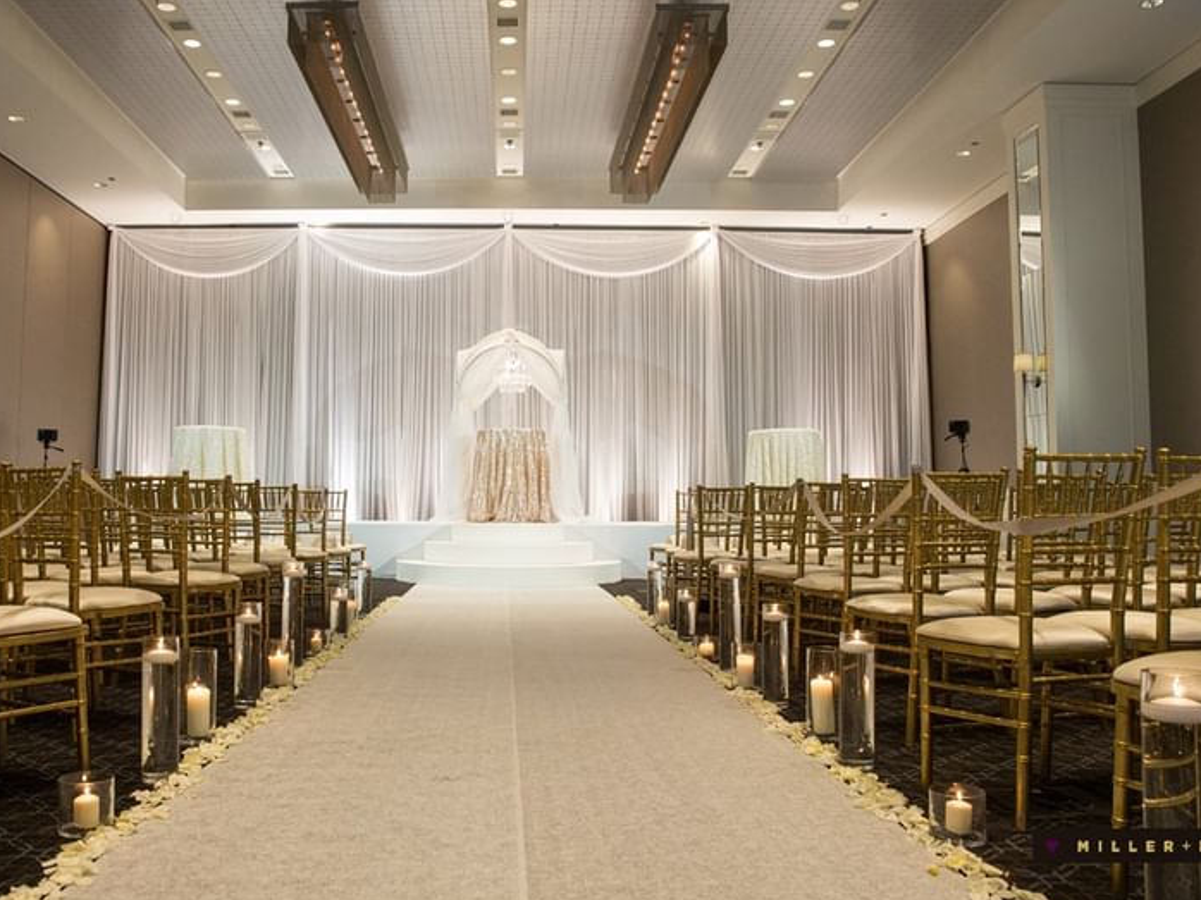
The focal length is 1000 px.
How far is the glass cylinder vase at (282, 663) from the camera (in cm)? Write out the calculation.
Edges: (278, 640), (283, 687)
Physical size ≈ 21.0 cm
Apparent size = sqrt((283 - 278)^2 + (687 - 640)^2) = 47 px
Depth = focal length * physical size / apparent size = 1000 * 21.0 / 47 = 446.8 cm
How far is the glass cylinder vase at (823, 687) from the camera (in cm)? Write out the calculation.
Edges: (821, 646), (821, 740)
Physical size ≈ 32.9 cm
Apparent size = 740 - 646 = 94 px
Depth = focal length * physical size / apparent size = 1000 * 32.9 / 94 = 350.0 cm
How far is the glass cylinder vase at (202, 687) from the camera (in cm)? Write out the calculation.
Edges: (200, 646), (200, 740)
Physical size ≈ 32.2 cm
Apparent size = 740 - 646 = 94 px
Depth = focal length * physical size / apparent size = 1000 * 32.2 / 94 = 342.6 cm
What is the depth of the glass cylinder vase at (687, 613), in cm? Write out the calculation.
Edges: (687, 587), (686, 639)
Physical size ≈ 30.8 cm
Apparent size = sqrt((687 - 686)^2 + (639 - 587)^2) = 52 px
Depth = focal length * physical size / apparent size = 1000 * 30.8 / 52 = 592.3 cm
